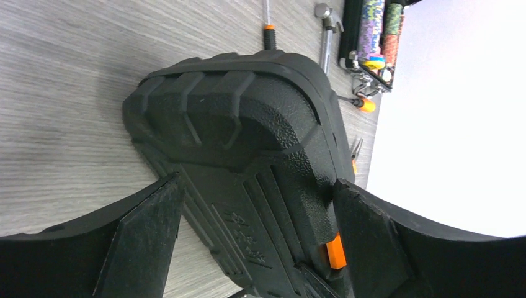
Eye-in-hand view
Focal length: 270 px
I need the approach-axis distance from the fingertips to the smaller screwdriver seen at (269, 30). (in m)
About 0.217 m along the axis.
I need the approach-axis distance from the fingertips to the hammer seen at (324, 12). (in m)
About 0.324 m along the axis.
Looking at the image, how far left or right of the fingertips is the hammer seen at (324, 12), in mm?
About 94 mm right, I think.
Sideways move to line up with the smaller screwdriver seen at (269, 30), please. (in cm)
Just about 1.2 cm right.
